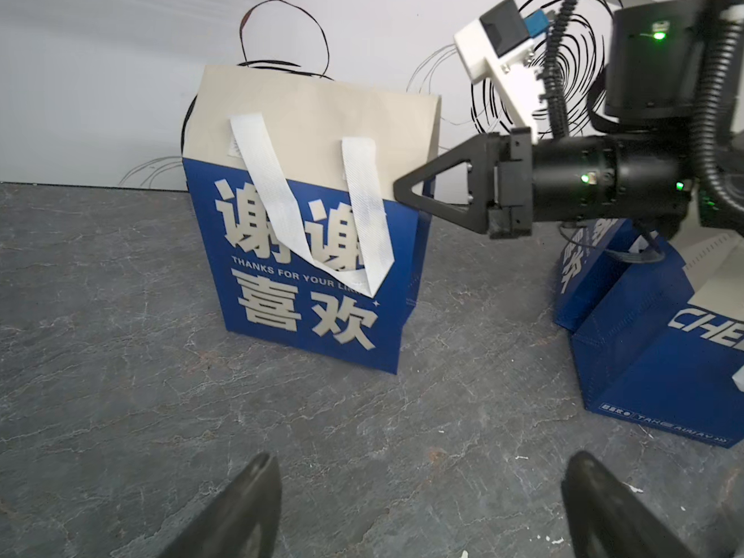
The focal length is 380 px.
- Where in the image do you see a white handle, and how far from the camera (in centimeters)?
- (x=292, y=216), 31 centimetres
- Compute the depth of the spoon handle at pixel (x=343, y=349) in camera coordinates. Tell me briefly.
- I can't spot any spoon handle.
